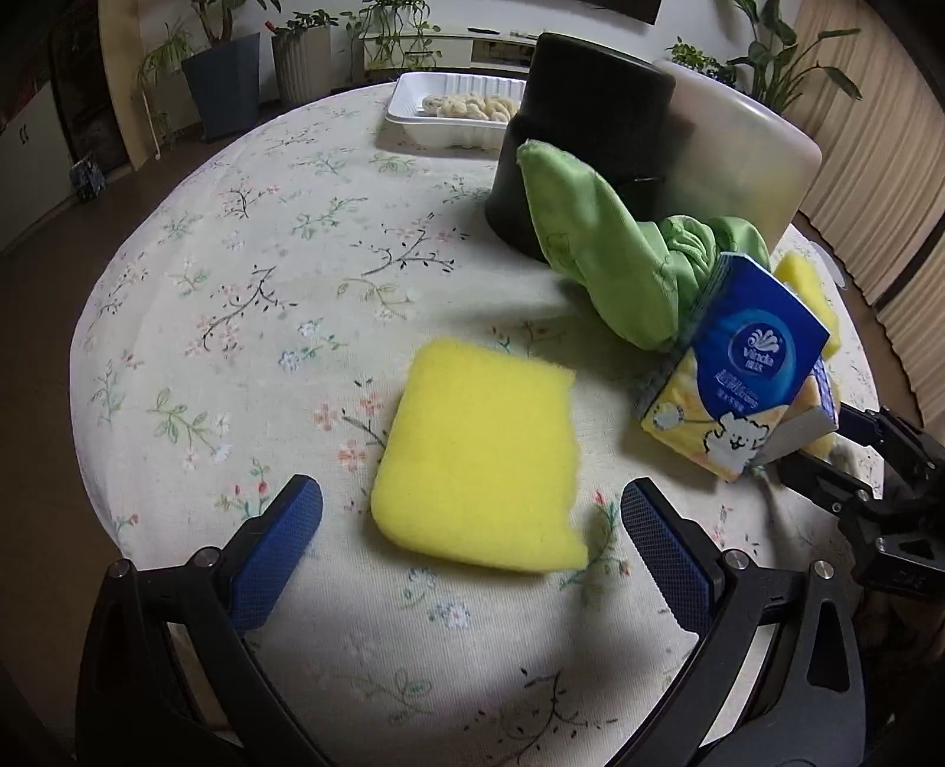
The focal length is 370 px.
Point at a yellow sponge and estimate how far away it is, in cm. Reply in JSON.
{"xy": [477, 475], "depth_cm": 10.0}
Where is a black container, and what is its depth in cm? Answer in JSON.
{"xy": [592, 100], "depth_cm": 11.2}
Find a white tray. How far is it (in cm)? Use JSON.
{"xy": [418, 81], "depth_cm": 31.0}
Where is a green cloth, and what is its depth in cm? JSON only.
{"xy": [644, 272], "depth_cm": 10.9}
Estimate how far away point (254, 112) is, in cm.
124.3
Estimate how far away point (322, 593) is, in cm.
9.2
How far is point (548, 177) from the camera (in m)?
0.101
